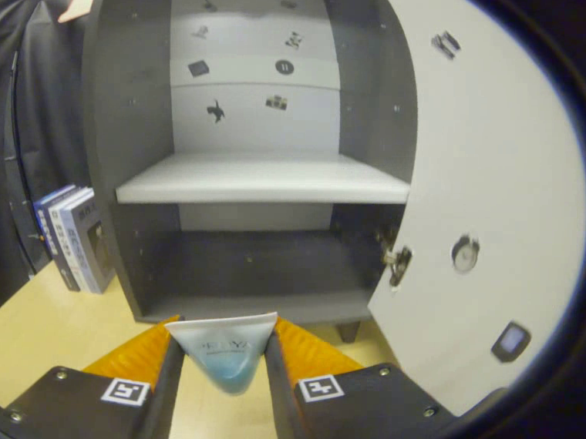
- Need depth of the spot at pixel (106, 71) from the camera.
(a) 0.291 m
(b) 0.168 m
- (b)
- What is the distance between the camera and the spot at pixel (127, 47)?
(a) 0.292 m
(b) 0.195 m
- (b)
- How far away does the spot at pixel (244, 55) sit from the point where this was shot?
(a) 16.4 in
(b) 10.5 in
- (a)
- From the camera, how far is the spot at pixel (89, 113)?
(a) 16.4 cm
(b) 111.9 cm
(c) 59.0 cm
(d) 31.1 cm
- (a)
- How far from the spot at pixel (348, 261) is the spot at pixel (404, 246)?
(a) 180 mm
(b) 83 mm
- (a)
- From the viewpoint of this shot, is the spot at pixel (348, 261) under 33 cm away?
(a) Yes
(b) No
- (b)
